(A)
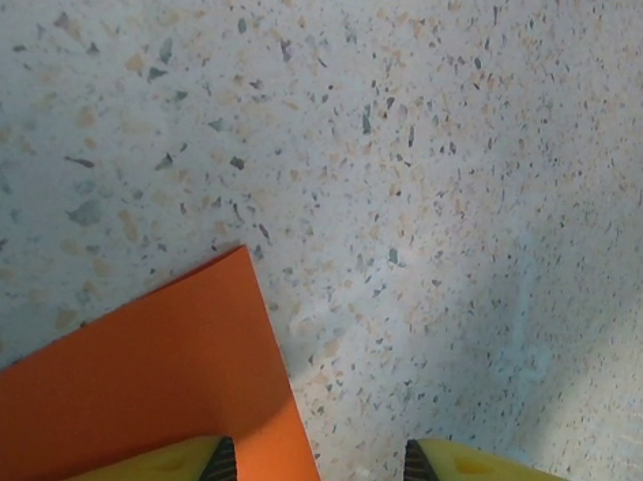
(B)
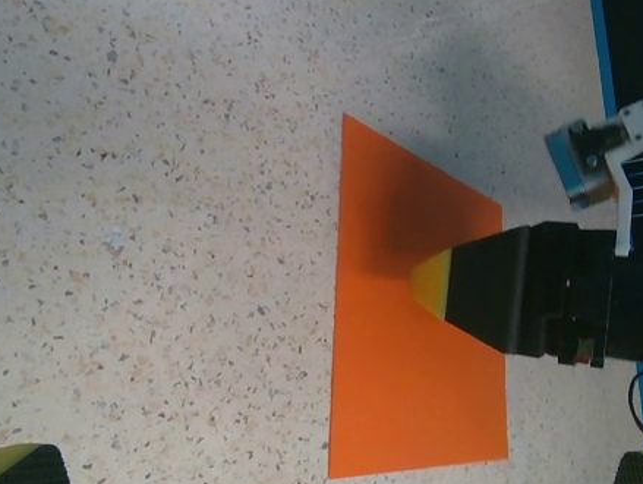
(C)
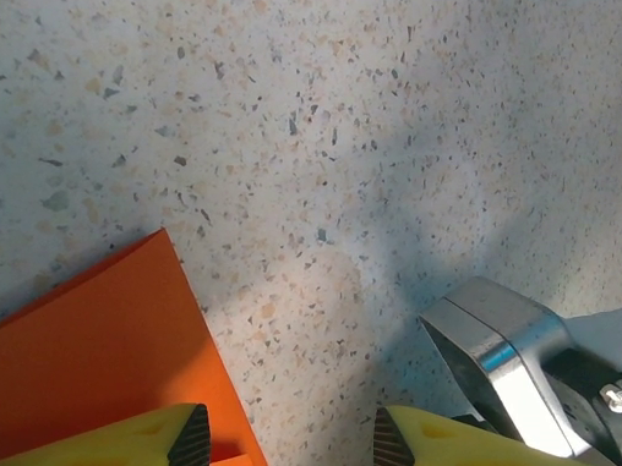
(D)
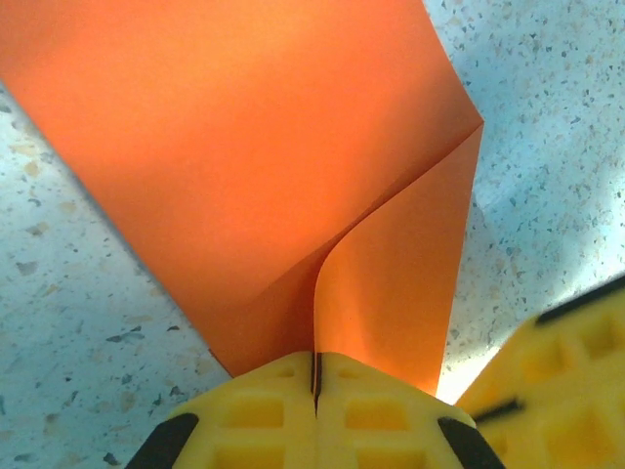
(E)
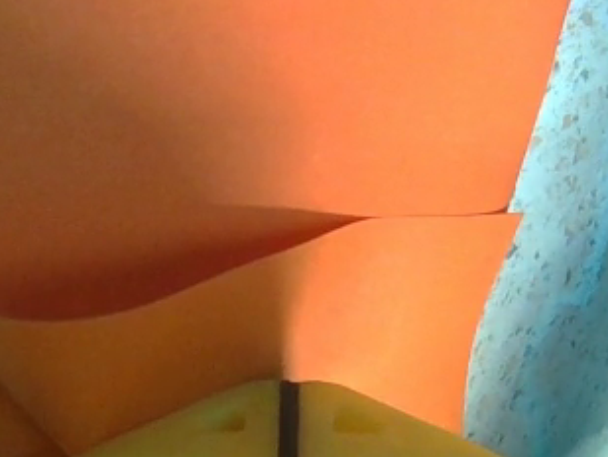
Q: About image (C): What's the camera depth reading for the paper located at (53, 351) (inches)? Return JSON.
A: {"result_in": 3.3}
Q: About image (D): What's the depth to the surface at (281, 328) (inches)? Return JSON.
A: {"result_in": 3.6}
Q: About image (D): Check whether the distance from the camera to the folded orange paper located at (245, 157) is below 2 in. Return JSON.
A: {"result": false}
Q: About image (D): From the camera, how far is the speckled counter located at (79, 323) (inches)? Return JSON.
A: {"result_in": 2.9}
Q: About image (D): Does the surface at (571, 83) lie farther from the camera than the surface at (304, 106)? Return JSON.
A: {"result": true}
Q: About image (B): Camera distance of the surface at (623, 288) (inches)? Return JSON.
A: {"result_in": 10.2}
